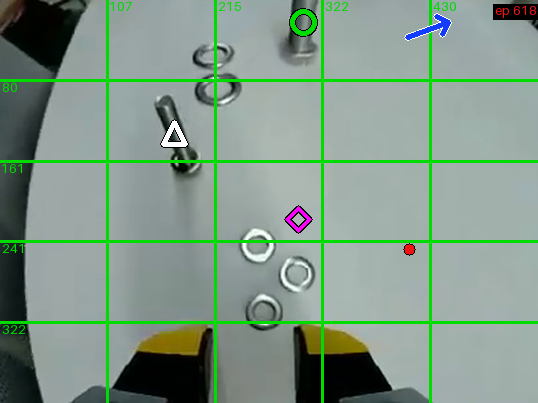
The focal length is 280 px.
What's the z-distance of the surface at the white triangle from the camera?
~136 millimeters
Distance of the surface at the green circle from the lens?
~181 millimeters
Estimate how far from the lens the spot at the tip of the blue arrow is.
~295 millimeters
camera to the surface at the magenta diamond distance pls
~162 millimeters
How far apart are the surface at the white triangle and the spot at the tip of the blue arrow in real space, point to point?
~434 millimeters
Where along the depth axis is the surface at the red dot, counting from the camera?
~157 millimeters
